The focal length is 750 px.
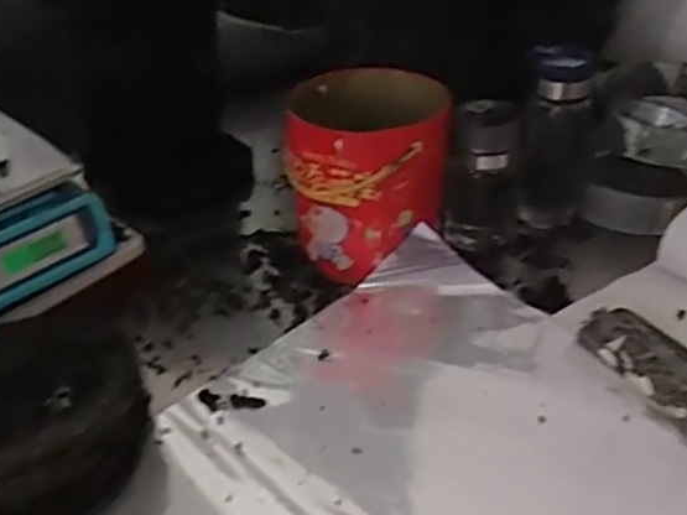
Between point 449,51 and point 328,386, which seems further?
point 449,51

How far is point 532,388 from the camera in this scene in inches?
28.05

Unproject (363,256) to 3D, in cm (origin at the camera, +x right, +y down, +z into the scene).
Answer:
(2.2, -0.1, 84.5)

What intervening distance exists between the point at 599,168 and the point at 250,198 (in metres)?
0.486

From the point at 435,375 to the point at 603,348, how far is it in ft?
0.535

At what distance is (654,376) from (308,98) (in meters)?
0.496

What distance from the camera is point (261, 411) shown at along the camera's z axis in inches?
26.99

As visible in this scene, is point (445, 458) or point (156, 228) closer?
point (445, 458)

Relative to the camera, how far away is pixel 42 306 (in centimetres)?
72.3

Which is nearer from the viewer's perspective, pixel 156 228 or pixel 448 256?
pixel 448 256

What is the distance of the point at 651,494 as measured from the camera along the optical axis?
63.6cm

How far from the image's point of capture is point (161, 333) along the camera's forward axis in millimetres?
789

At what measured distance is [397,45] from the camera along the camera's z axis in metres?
1.021

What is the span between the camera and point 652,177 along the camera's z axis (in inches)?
38.90

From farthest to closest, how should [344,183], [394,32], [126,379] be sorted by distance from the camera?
[394,32] > [344,183] > [126,379]

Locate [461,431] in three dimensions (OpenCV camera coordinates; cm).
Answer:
(10.4, 15.5, 67.1)

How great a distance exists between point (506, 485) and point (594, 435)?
0.298 feet

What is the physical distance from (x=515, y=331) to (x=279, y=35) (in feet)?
2.459

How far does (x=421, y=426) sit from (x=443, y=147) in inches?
11.73

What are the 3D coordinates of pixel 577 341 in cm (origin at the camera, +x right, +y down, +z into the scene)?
(23.0, 8.2, 74.9)

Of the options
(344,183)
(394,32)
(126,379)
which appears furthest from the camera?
(394,32)

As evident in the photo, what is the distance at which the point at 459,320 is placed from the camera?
0.797 meters

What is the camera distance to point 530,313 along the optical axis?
0.802 metres
